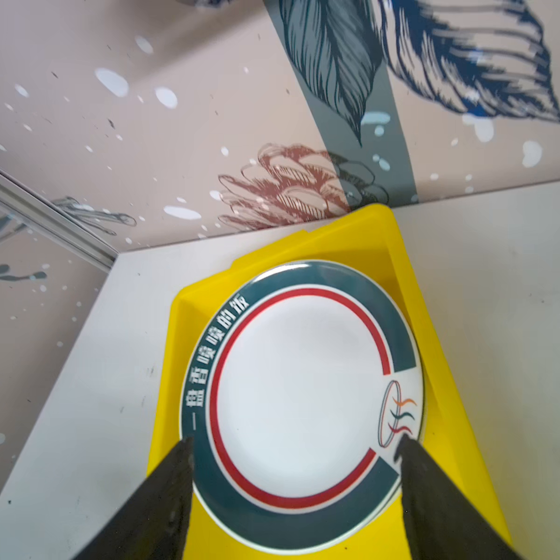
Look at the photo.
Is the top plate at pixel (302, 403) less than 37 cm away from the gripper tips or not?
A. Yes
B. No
A
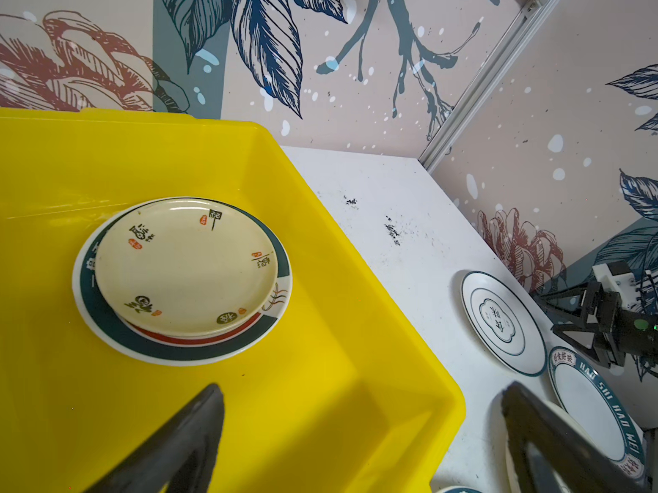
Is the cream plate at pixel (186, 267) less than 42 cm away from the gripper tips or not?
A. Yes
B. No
A
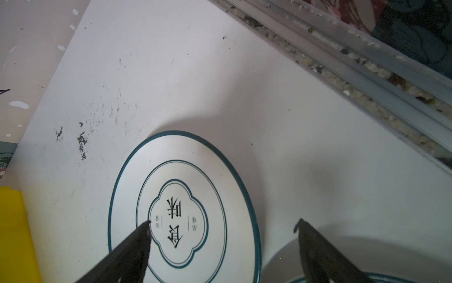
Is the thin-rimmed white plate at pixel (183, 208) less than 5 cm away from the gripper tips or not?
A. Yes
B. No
B
